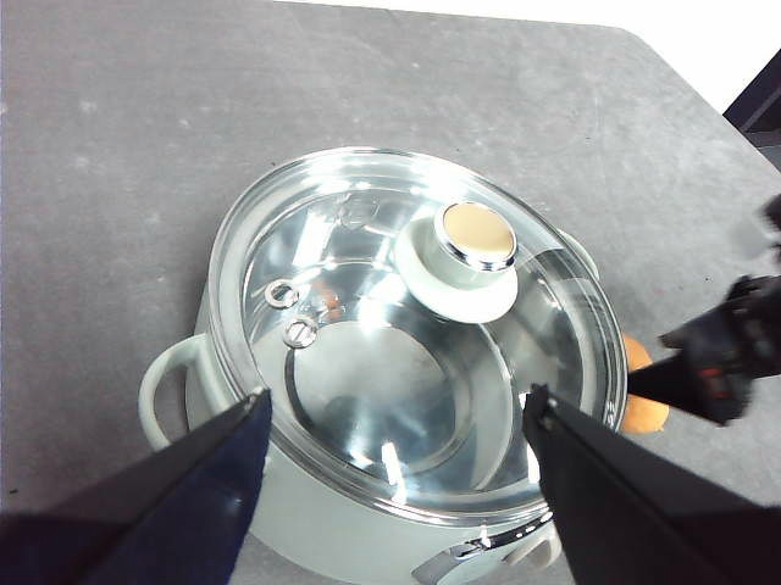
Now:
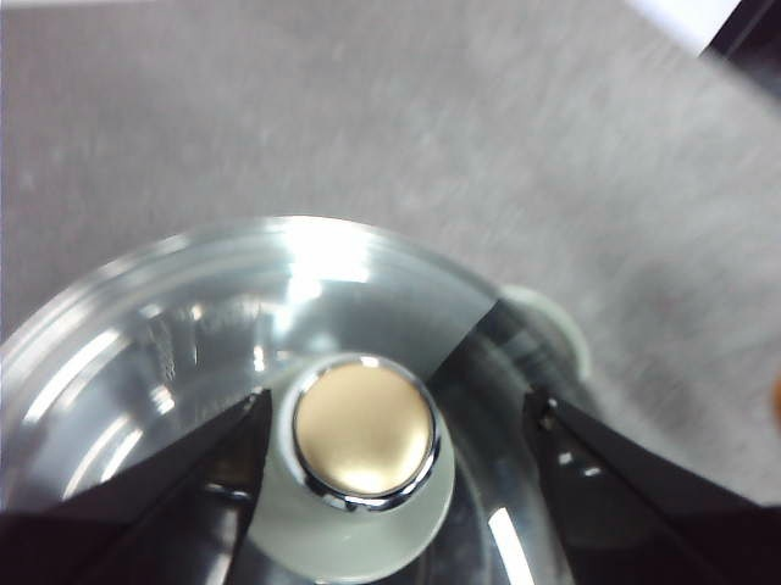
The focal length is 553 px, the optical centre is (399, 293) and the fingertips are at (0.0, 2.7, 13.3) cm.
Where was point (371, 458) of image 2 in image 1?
[483, 245]
